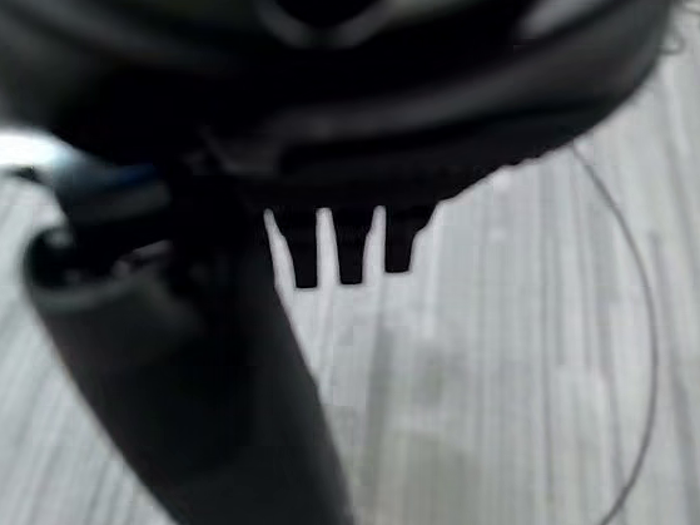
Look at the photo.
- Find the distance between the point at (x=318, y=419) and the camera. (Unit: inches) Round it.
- About 4 inches.
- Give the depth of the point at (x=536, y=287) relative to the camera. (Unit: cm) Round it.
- Maybe 61 centimetres.
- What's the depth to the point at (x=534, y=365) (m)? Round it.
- Close to 0.57 metres.
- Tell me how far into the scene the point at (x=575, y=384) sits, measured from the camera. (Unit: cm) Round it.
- About 56 centimetres.
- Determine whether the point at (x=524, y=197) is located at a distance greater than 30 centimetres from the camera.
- Yep
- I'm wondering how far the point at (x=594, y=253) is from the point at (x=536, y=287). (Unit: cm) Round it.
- About 13 centimetres apart.
